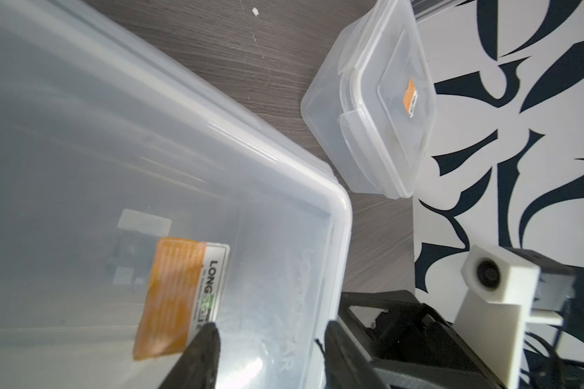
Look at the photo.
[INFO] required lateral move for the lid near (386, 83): Right
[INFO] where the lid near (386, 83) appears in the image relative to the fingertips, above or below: Above
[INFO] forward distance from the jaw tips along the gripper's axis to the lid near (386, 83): 208 mm
